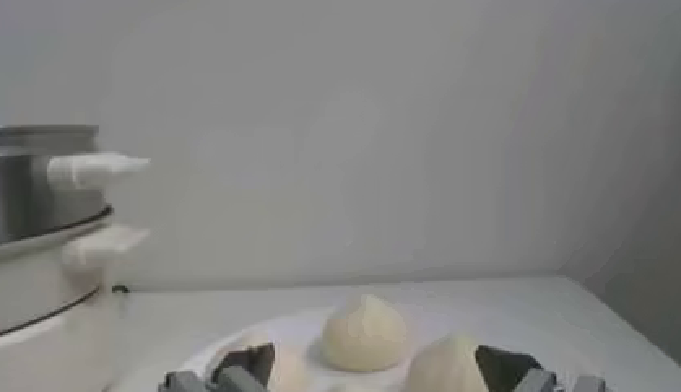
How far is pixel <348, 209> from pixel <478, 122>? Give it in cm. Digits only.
19.4
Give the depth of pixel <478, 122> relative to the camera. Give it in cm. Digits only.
66.8
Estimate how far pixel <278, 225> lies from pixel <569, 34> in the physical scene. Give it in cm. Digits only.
42.4
